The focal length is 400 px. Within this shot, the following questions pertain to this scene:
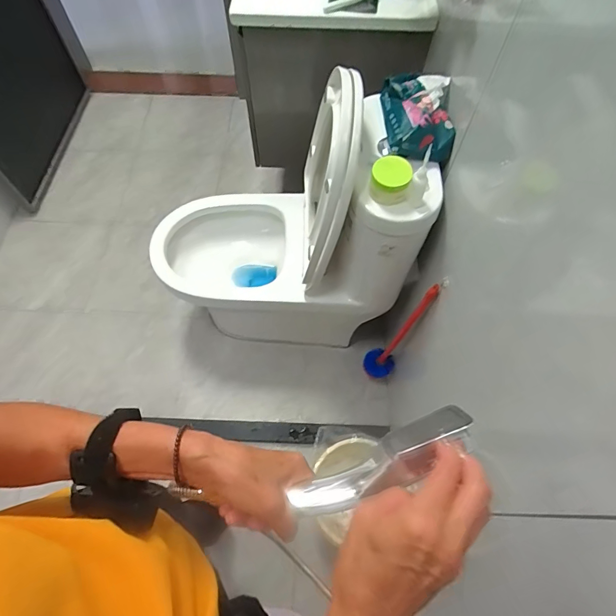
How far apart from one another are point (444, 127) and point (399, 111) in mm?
107

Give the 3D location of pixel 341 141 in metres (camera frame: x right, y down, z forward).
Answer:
(0.061, -0.300, 0.721)

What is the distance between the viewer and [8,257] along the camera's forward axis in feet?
5.038

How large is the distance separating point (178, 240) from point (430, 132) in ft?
2.533

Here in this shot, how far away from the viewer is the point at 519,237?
83.2 cm

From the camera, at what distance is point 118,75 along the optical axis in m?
2.139

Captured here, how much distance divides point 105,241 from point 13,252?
34.4 centimetres

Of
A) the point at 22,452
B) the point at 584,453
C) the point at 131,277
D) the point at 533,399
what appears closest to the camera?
the point at 22,452

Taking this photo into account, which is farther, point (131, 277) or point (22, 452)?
point (131, 277)

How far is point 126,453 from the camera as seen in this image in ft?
1.023

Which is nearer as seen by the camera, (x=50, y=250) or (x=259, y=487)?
(x=259, y=487)

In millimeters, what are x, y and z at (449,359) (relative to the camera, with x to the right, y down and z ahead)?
(459, 166, 1295)

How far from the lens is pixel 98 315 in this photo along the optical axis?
146.4 centimetres

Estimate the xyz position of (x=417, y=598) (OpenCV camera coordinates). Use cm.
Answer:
(6.8, 18.0, 24.7)

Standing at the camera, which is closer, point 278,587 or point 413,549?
point 413,549

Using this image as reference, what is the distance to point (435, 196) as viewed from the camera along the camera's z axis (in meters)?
0.760

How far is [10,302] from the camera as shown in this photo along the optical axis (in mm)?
1457

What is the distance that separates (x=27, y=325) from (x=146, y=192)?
696 mm

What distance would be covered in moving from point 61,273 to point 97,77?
1.290 m

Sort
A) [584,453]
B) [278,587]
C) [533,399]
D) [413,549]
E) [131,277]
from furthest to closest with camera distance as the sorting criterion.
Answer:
[131,277] > [533,399] > [584,453] > [278,587] > [413,549]

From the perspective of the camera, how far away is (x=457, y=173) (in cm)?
77.7

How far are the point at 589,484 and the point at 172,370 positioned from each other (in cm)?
132.7

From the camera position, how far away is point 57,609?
210 mm
